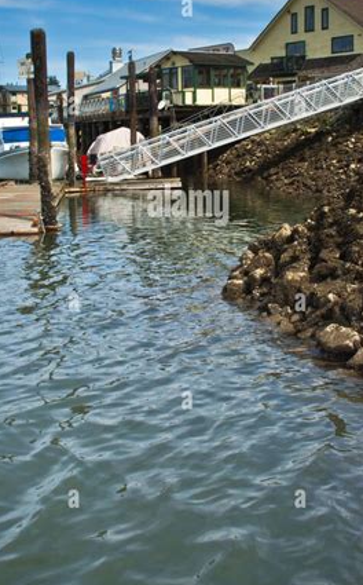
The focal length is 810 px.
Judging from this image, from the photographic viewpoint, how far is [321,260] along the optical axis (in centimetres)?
1333

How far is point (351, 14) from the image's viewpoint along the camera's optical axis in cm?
5163

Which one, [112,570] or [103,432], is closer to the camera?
[112,570]

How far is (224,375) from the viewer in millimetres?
9933

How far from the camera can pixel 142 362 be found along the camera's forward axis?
34.0ft

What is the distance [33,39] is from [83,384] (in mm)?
19384

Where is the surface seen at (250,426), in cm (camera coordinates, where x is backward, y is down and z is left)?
(-829, 134, -70)

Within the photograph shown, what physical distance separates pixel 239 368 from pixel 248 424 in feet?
6.19

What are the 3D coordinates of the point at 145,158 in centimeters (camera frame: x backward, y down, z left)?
(-3738, -621, 170)

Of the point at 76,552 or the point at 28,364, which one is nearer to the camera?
the point at 76,552

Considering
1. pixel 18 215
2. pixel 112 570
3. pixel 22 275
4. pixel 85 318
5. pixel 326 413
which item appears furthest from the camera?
pixel 18 215

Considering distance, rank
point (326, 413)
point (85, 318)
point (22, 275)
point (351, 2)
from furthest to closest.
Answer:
point (351, 2) > point (22, 275) > point (85, 318) > point (326, 413)

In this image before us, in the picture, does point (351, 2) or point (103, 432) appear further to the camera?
point (351, 2)

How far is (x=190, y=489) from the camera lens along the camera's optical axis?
689cm

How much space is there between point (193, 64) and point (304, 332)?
161 feet

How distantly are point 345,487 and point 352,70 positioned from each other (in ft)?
110

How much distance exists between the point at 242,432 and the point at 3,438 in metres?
2.33

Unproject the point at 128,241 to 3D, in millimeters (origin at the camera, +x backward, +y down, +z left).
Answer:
(-21642, -1367, 1417)

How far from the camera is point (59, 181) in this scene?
1638 inches

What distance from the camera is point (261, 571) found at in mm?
5694

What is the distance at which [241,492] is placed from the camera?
684 centimetres

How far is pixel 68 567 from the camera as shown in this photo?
18.9ft

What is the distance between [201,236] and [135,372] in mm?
12891
